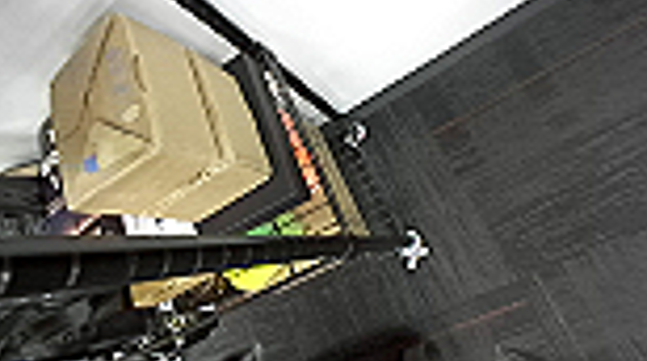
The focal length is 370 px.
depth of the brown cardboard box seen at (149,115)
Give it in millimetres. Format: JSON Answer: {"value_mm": 374}
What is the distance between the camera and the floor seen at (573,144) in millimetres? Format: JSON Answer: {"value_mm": 888}
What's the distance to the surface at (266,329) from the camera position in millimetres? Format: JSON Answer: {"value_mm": 1132}
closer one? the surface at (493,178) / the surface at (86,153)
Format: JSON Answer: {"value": "surface at (86,153)"}
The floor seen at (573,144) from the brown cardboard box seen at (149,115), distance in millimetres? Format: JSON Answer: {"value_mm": 937}
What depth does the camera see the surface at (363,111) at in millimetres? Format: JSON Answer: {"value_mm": 1058}
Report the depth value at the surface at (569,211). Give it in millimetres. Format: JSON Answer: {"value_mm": 870}
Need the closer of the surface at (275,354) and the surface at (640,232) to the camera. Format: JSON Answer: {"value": "surface at (640,232)"}
